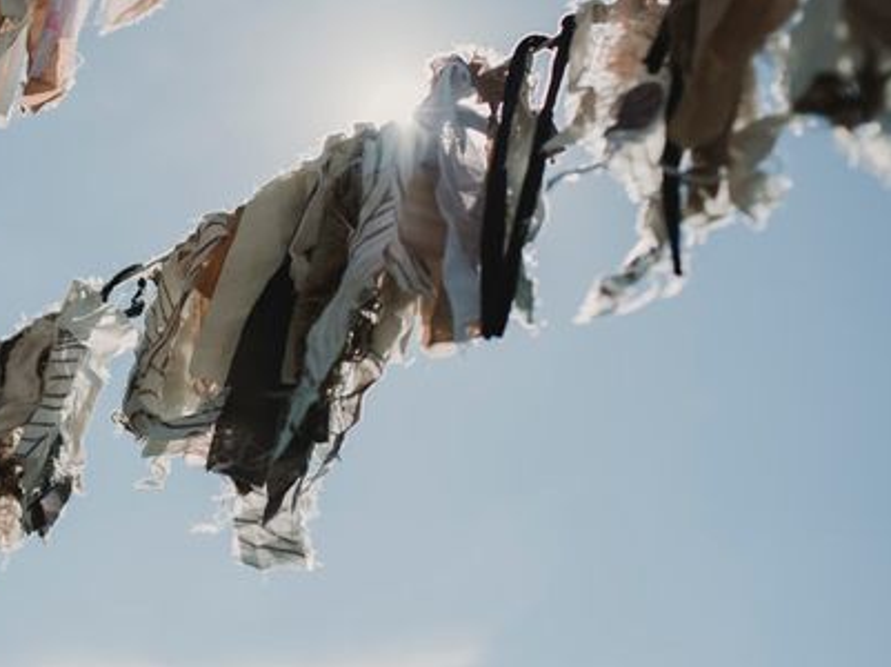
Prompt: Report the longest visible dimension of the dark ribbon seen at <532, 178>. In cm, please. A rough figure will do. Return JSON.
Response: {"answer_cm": 18}

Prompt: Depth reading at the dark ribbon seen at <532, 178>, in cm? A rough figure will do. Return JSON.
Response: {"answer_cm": 89}

